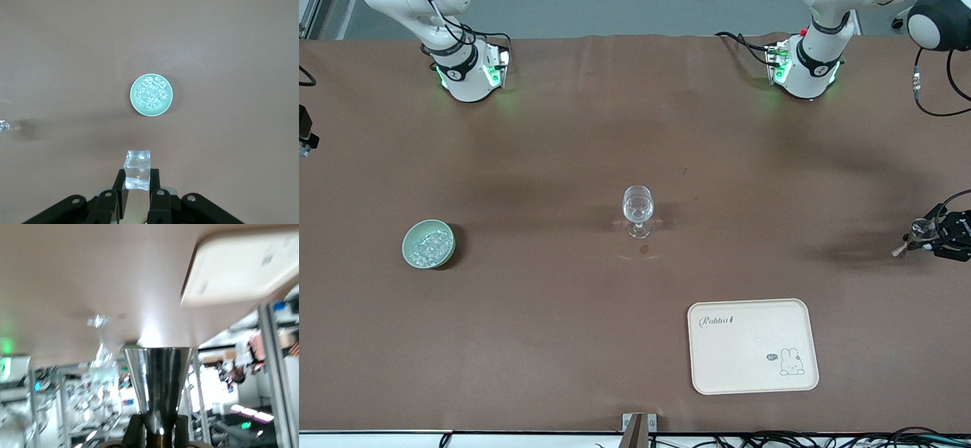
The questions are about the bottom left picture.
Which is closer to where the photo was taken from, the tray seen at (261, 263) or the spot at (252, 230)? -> spot at (252, 230)
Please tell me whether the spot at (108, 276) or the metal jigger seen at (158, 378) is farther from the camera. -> spot at (108, 276)
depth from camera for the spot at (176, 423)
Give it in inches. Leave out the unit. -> 5.7
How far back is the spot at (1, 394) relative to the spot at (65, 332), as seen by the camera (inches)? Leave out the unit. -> 12.7
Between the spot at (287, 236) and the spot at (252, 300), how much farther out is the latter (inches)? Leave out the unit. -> 14.0
